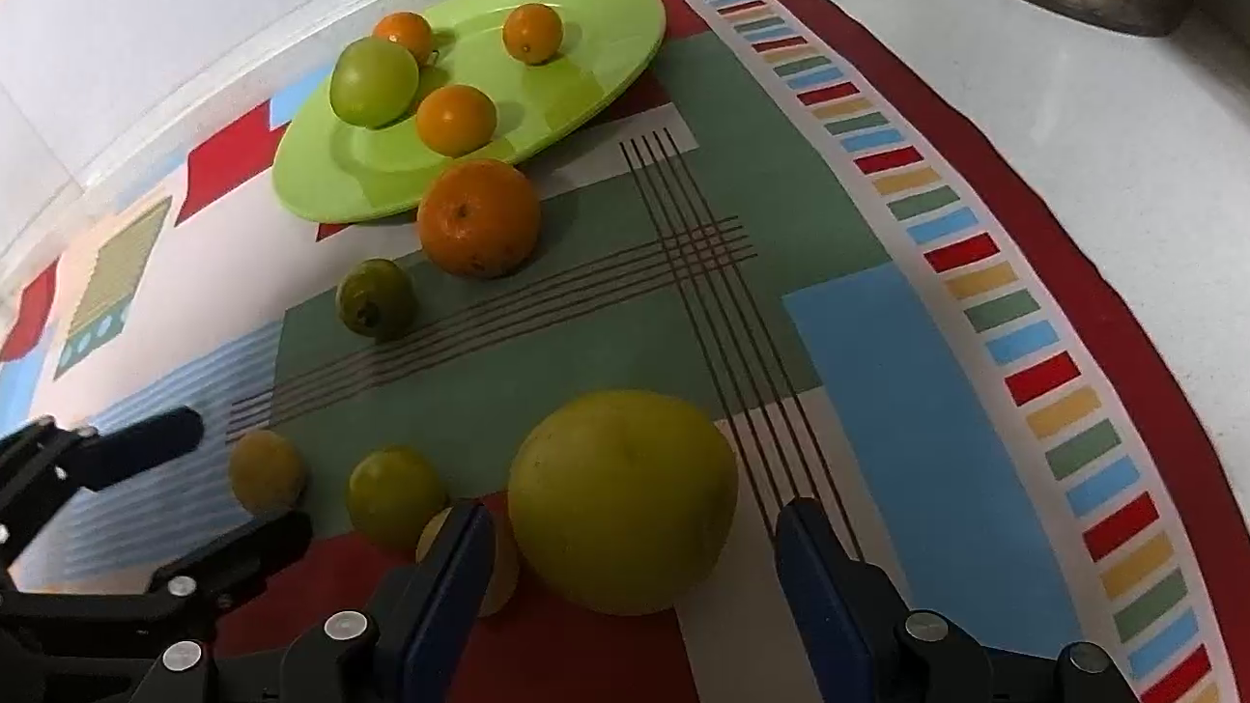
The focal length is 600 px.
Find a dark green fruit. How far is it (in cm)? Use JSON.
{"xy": [374, 297], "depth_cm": 18.7}
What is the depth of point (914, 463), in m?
0.139
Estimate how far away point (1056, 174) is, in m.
0.181
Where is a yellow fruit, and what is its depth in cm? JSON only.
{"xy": [268, 469], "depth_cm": 16.0}
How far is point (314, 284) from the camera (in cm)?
23.4
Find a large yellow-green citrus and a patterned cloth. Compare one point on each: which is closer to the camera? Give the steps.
Large yellow-green citrus: at (624, 500), depth ≈ 10.6 cm
Patterned cloth: at (866, 284), depth ≈ 17.2 cm
Compare the depths: 10.6 < 17.2
Closer to the camera: large yellow-green citrus
